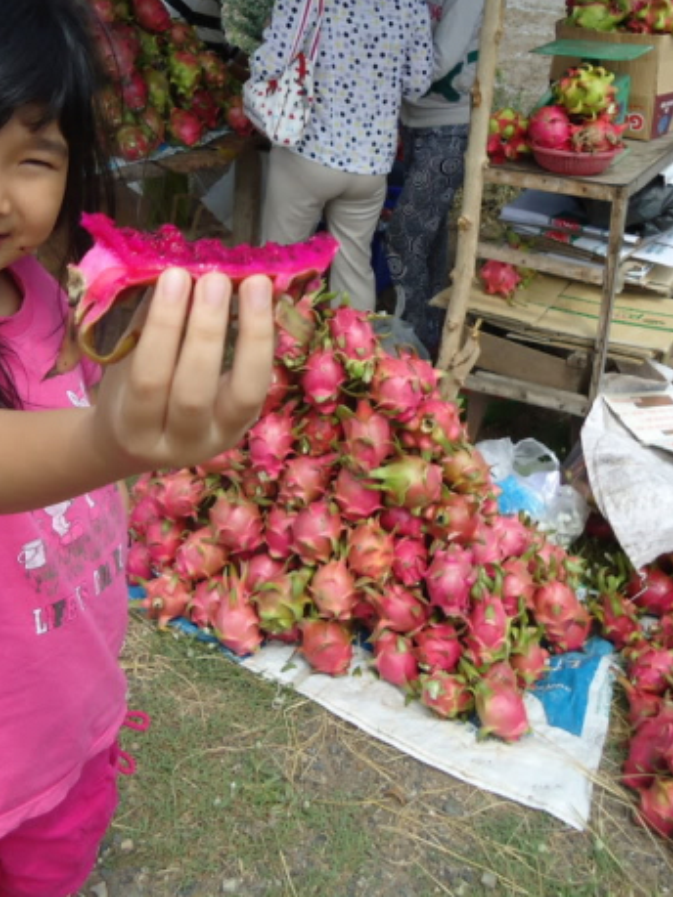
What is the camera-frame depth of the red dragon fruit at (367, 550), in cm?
271.3
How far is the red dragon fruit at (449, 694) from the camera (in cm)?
262.7
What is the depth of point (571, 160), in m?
3.432
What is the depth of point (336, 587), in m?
2.686
